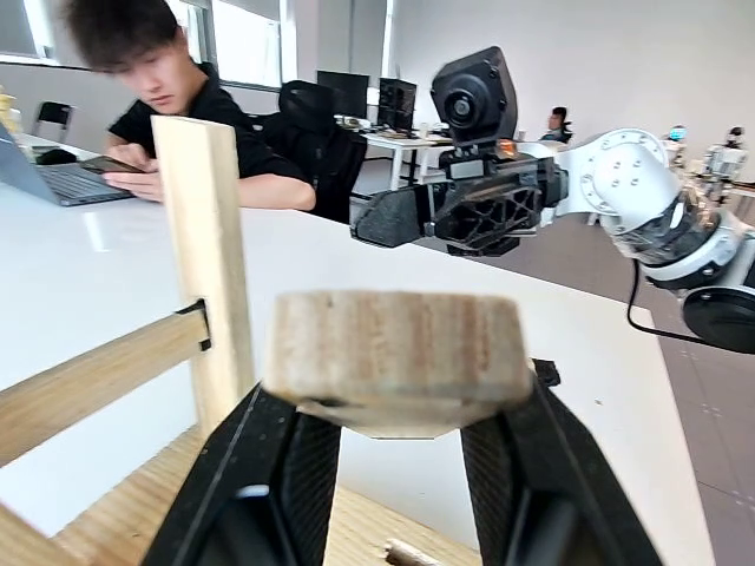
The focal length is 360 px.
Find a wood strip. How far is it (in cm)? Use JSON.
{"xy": [53, 400], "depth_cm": 14.2}
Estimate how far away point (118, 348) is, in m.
0.167
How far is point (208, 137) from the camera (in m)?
0.168
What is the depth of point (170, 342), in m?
0.190
